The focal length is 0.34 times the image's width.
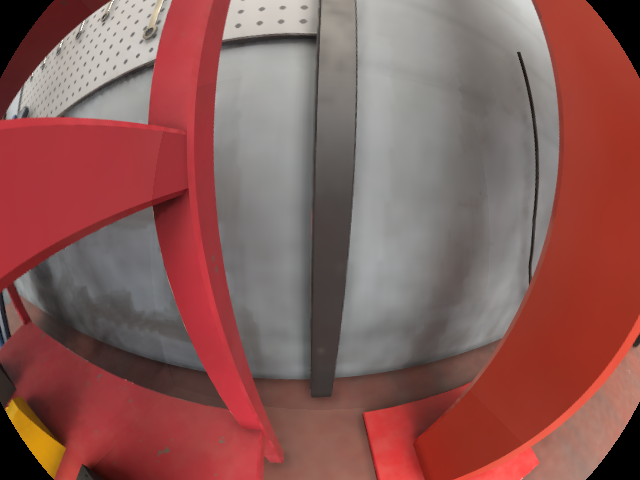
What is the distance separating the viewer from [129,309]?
44.0 cm

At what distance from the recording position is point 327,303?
1.237 feet

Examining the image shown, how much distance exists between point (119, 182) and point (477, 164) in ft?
1.805

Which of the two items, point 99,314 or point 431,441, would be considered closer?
point 431,441

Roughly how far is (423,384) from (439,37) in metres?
0.927

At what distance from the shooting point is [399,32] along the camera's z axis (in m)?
0.265

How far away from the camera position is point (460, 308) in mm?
517

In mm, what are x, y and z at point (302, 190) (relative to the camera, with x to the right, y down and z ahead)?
(-31, -87, 372)

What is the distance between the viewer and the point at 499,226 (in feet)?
1.419

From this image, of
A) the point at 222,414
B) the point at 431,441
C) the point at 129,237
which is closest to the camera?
the point at 222,414

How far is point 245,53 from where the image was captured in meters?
0.270

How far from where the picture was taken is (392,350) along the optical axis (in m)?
0.546

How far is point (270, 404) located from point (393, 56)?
2.858 feet

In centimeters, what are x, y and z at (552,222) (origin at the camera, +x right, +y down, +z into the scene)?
(24.9, -1.9, 13.4)

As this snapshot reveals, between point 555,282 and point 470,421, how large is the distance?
255 mm

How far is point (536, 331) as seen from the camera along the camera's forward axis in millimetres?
139

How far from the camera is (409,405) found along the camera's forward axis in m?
0.441

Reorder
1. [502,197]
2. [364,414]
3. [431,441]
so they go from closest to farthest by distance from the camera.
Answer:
[431,441] < [502,197] < [364,414]

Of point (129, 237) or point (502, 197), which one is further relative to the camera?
point (502, 197)

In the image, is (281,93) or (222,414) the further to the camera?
(281,93)

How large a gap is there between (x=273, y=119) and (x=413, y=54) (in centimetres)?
31.0

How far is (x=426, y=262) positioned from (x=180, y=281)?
0.467 metres

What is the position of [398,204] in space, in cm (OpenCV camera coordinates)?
(15.1, -6.8, 39.4)
